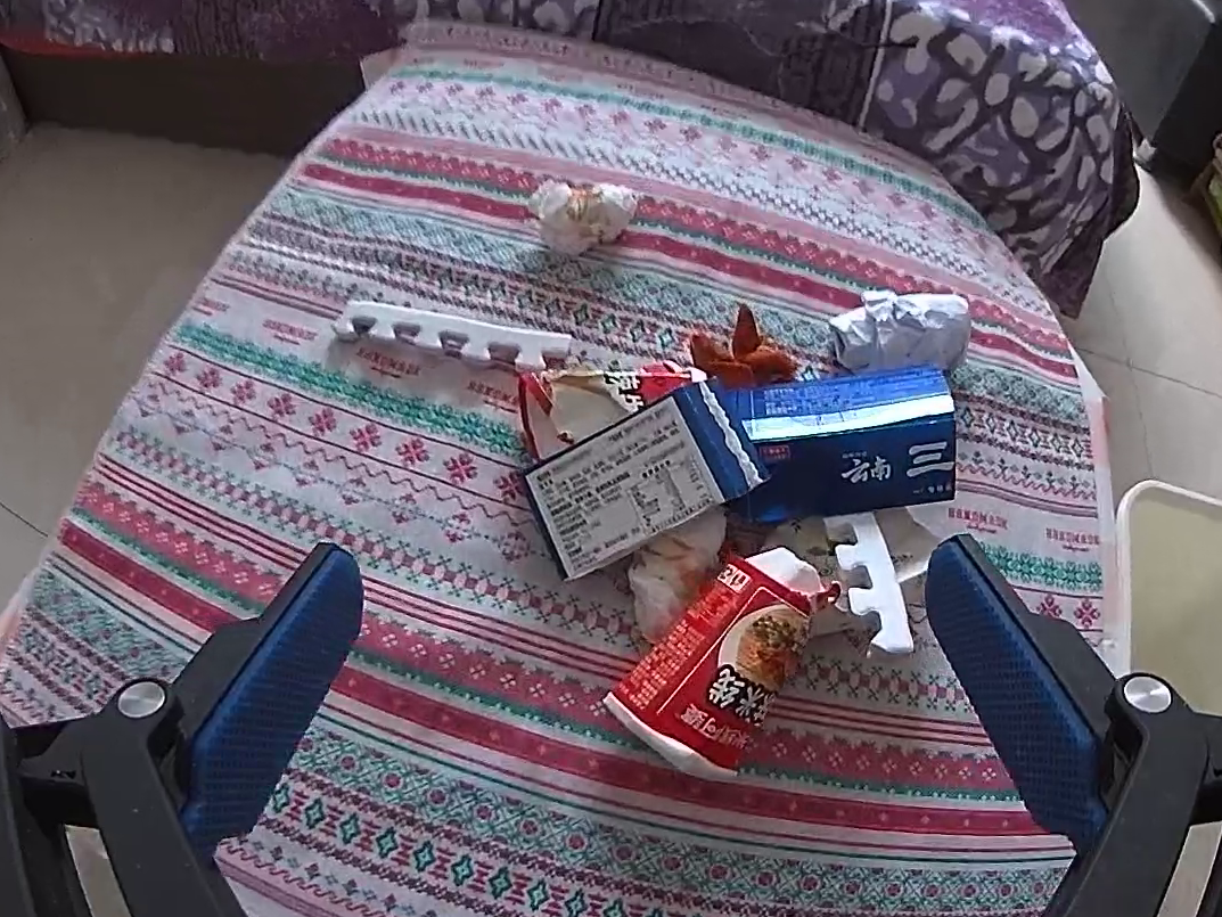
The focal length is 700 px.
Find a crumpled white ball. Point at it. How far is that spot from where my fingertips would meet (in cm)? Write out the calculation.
Where the fingertips would meet: at (643, 539), depth ≈ 13.1 cm
Crumpled white ball: at (585, 215), depth ≈ 42.6 cm
Forward = object depth − fingertip depth = 42.6 − 13.1 = 29.5 cm
Right of the fingertips ≈ -3.6 cm
Down from the fingertips ≈ -12.1 cm
Total distance = √(forward² + right² + down²) = √(29.5² + (-3.6)² + (-12.1)²) = 32.1 cm
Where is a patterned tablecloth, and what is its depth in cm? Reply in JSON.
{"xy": [454, 799], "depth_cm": 25.9}
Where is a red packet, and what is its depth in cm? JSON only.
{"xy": [716, 673], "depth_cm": 26.1}
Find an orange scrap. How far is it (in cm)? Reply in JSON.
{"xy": [745, 349], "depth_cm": 40.3}
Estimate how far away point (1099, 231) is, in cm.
61.5
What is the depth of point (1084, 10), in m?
1.361
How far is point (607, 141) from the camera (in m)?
0.504
